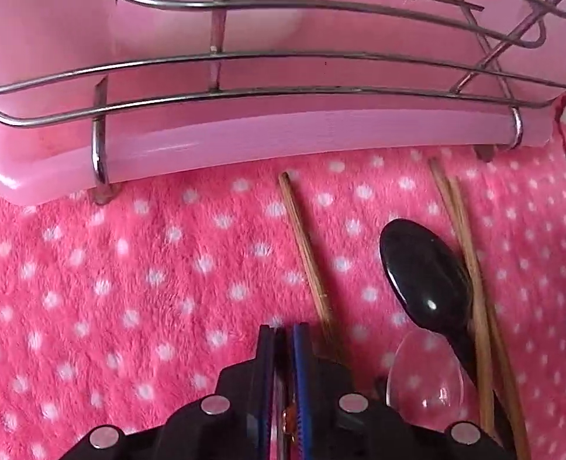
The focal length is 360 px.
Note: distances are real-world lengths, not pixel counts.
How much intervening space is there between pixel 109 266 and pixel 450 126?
0.148 m

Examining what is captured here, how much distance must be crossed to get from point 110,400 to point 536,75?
22.4cm

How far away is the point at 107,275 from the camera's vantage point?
4.89 inches

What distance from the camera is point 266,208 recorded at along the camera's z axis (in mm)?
144

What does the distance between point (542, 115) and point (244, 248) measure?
0.167m

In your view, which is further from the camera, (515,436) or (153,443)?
(515,436)

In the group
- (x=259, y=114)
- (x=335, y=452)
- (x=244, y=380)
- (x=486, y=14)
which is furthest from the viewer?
(x=486, y=14)

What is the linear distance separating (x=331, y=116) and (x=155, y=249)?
0.081 m

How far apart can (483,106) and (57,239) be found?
0.190 m

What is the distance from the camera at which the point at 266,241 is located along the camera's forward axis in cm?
14.0

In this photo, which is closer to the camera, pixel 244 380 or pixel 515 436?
pixel 244 380

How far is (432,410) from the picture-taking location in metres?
0.133

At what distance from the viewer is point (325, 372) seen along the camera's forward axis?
93 mm

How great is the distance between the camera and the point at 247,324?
5.11 inches

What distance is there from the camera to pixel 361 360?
133 millimetres

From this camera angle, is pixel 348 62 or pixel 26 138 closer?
pixel 26 138

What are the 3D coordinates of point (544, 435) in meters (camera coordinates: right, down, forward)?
(0.150, 0.115, 0.139)

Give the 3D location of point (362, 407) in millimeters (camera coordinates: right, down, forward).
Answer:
(19, 41, 75)

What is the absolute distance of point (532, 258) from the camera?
16.4 centimetres

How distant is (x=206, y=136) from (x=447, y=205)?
0.378 feet

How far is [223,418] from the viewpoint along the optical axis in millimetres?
74

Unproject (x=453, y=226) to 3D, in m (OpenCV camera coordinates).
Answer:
(0.081, -0.002, 0.157)

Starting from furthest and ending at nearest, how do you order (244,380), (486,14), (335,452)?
(486,14)
(244,380)
(335,452)
